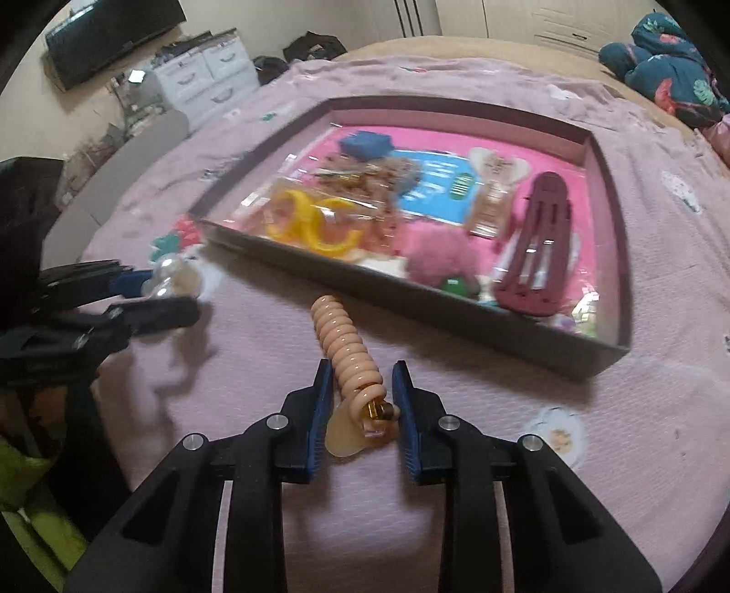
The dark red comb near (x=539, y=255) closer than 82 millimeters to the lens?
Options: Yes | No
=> No
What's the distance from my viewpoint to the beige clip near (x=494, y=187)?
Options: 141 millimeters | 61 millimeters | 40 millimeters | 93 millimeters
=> 141 millimeters
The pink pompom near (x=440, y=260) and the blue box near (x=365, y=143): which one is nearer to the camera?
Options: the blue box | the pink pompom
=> the pink pompom
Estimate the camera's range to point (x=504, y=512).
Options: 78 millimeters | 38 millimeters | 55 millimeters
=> 78 millimeters
